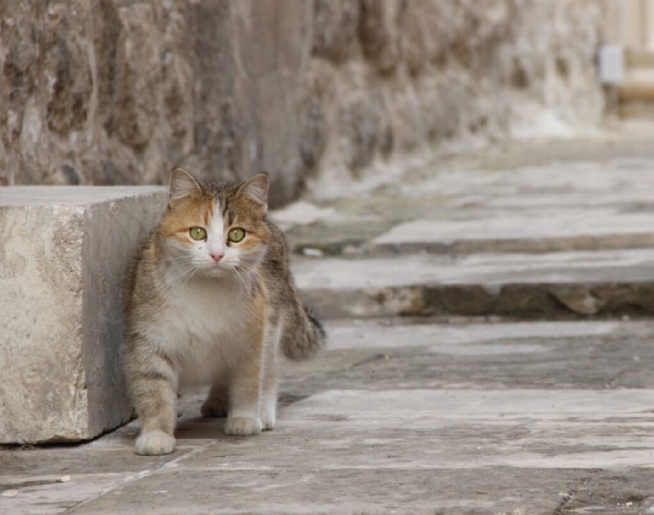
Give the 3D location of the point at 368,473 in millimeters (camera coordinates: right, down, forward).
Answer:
(79, 410, 4727)

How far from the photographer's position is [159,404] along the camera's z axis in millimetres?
5590

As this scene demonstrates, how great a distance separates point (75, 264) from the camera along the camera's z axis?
5.45m

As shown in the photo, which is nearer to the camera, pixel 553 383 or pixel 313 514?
pixel 313 514

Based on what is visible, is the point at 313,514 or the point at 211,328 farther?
the point at 211,328

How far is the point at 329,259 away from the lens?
33.7 feet

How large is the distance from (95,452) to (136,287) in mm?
521

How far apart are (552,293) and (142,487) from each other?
13.8 feet

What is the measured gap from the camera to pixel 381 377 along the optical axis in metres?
7.00

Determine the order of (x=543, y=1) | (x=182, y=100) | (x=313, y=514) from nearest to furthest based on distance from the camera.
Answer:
(x=313, y=514)
(x=182, y=100)
(x=543, y=1)

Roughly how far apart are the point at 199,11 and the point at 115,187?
3.98 meters

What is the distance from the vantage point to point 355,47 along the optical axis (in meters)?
15.2

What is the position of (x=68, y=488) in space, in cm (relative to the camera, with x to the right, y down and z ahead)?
(-49, 43, 468)

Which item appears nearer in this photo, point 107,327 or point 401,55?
point 107,327

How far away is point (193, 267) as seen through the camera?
5496mm

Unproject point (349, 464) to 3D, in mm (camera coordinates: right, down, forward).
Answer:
(43, 407, 4898)

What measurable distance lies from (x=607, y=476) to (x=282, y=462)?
0.76 m

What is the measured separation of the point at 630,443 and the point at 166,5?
512cm

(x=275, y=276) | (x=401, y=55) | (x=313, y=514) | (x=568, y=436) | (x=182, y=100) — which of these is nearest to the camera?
(x=313, y=514)

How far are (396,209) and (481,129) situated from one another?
7409 millimetres

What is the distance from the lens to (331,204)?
1323 cm

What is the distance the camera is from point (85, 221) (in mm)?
5473

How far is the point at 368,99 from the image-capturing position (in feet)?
50.8
